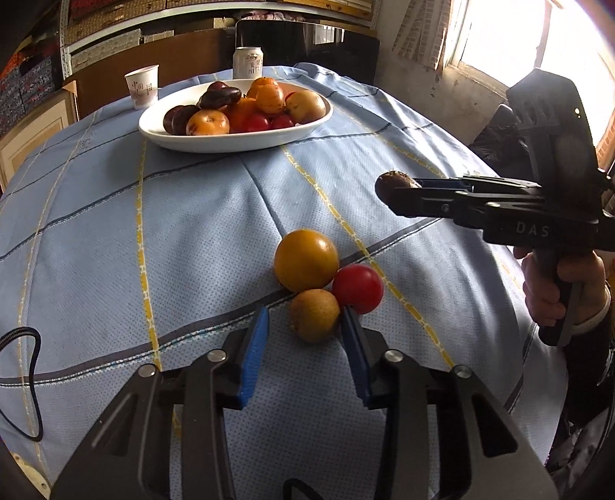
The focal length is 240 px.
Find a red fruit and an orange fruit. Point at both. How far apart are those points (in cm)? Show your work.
Red fruit: pixel (357, 285), depth ≈ 12.5 cm
Orange fruit: pixel (306, 261), depth ≈ 12.5 cm
Offset across the image ≈ 3.1 cm
Depth offset = 12.5 - 12.5 = 0.0 cm
Straight-line distance = √(offset across the image² + depth offset²) = √(3.1² + 0.0²) = 3.1 cm
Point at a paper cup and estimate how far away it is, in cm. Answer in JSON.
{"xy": [142, 82], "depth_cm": 27.5}
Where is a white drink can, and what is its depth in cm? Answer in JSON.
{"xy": [246, 58], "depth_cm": 35.5}
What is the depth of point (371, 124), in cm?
32.6
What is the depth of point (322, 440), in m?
0.092
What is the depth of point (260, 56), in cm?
36.8
